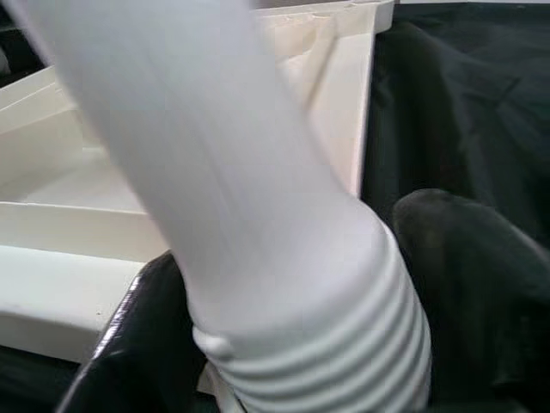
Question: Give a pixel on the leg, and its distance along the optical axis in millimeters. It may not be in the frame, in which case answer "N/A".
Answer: [258, 198], 58mm

